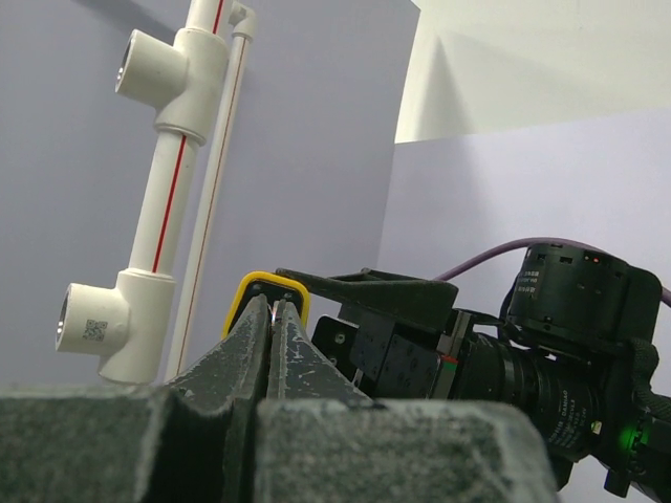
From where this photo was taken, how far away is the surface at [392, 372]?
24.3 centimeters
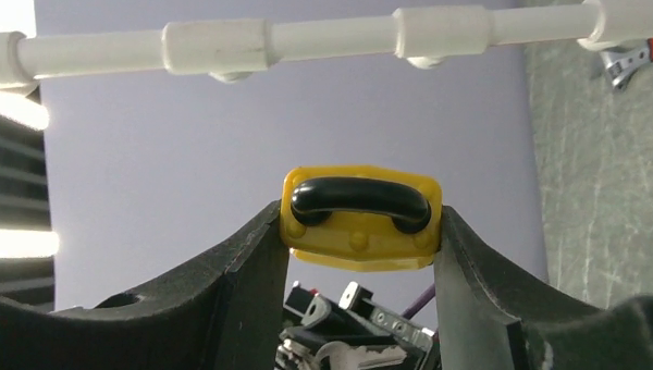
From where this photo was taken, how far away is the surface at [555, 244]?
78.0 centimeters
